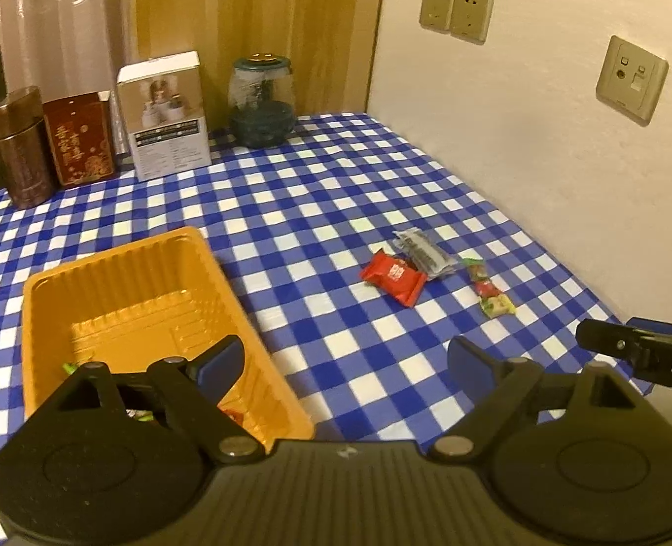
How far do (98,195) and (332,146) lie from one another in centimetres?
43.7

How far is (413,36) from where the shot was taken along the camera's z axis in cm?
60.3

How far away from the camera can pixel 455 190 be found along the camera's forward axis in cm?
59.0

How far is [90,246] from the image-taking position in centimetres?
42.6

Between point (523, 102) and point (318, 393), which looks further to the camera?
point (523, 102)

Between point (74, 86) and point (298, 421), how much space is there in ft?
5.070

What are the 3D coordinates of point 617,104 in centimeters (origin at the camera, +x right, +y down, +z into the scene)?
(34.7, -20.3, 31.9)

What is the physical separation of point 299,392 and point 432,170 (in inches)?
18.81

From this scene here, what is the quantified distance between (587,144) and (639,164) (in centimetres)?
8.1

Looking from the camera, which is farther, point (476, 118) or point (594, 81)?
point (476, 118)

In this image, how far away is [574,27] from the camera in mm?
324

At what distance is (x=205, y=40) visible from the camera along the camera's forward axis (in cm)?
55.0

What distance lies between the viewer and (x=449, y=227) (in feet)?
1.688

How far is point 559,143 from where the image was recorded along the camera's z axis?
1.383 ft

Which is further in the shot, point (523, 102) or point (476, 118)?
point (476, 118)

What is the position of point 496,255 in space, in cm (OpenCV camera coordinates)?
(22.2, -2.2, 47.8)

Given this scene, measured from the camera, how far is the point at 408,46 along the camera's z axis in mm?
625

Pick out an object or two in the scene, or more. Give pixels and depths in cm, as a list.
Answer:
- orange tray (124, 299): 36.2 cm
